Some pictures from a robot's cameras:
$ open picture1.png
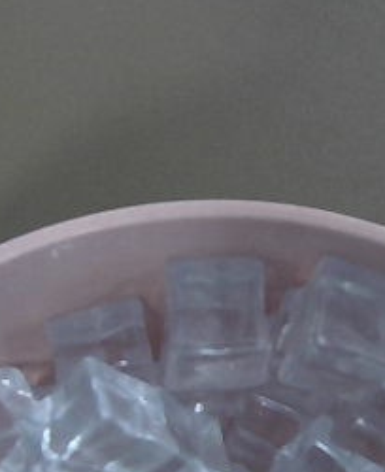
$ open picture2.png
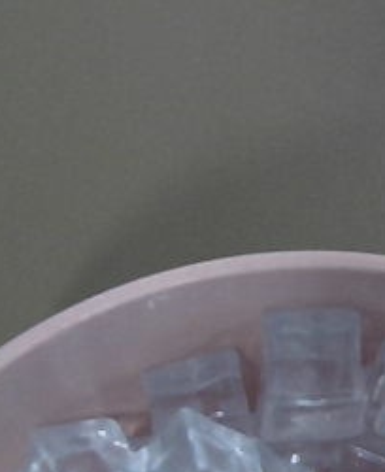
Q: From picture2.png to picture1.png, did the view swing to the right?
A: yes
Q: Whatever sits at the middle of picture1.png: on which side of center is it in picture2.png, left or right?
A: right
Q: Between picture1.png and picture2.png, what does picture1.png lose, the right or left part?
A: left
